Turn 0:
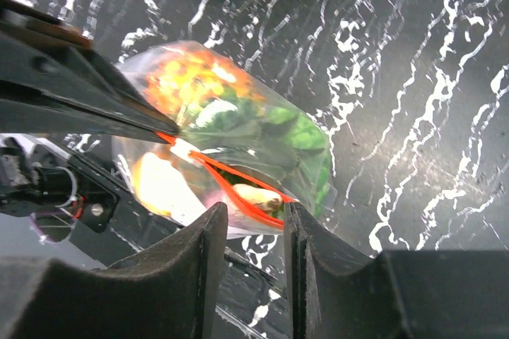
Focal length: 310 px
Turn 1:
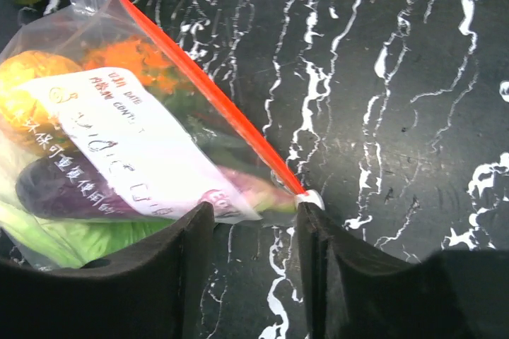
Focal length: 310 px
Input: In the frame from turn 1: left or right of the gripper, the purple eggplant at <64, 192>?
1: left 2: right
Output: 1
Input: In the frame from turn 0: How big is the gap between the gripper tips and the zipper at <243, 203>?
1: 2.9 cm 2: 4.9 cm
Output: 1
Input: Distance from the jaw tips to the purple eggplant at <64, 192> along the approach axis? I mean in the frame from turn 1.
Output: 2.0 cm
